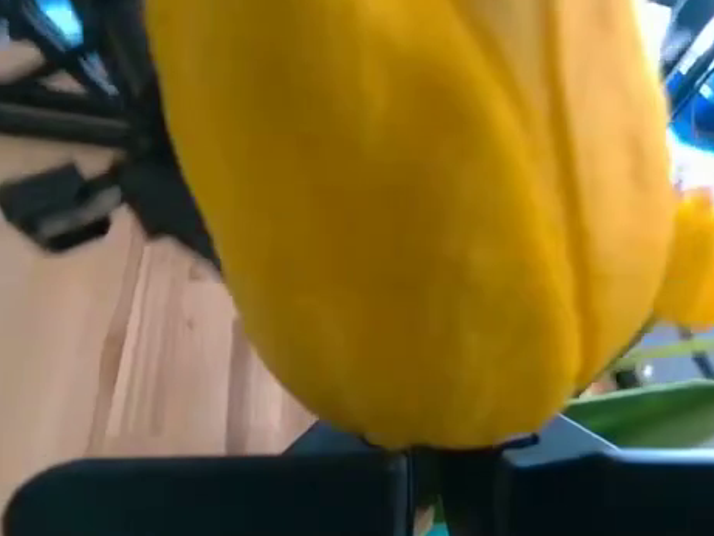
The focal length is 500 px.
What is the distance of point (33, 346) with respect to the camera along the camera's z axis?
16.30 inches

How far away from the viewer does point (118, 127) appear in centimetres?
57.9

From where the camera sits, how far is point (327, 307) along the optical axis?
67mm

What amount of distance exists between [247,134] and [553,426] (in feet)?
0.179

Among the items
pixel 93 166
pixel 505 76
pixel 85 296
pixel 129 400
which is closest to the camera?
pixel 505 76

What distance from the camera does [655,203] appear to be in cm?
7.0

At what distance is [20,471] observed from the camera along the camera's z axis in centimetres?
35.6

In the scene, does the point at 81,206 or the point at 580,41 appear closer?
the point at 580,41

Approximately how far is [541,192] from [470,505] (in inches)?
1.75

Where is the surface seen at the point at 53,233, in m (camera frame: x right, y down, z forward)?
(-0.134, -0.015, 0.226)

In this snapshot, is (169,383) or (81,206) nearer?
(81,206)

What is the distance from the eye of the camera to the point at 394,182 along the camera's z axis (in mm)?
61

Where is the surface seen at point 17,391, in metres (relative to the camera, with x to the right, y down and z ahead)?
(-0.257, 0.093, 0.389)

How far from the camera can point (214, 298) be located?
0.486 m

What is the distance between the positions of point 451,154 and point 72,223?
0.711 ft

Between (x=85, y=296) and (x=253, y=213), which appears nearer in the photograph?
(x=253, y=213)

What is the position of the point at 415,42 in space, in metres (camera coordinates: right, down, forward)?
(0.007, -0.026, 0.058)

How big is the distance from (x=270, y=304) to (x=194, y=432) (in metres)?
0.373

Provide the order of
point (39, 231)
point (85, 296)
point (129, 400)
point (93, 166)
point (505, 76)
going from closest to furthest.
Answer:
point (505, 76)
point (39, 231)
point (129, 400)
point (85, 296)
point (93, 166)

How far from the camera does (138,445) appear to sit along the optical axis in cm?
38.5

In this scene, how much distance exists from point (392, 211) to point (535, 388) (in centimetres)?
3.1

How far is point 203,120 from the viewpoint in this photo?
0.065 m
